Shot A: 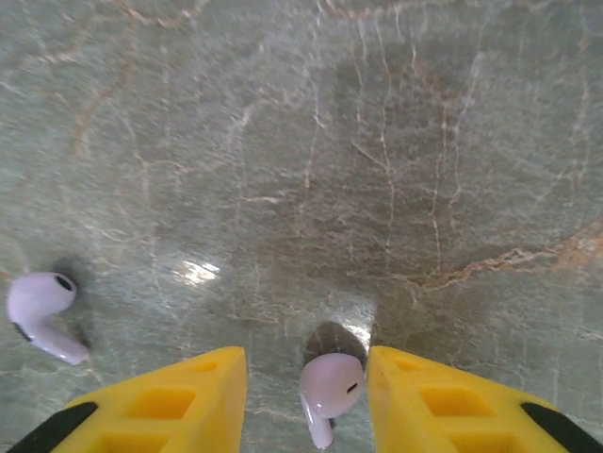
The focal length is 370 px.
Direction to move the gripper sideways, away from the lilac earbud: right.
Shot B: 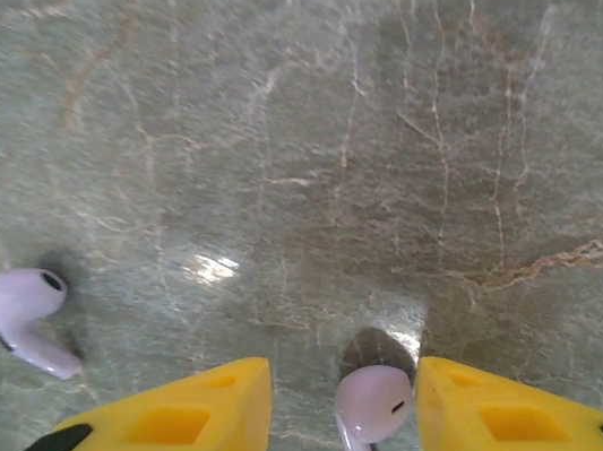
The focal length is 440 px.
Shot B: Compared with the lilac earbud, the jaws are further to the right in the image.
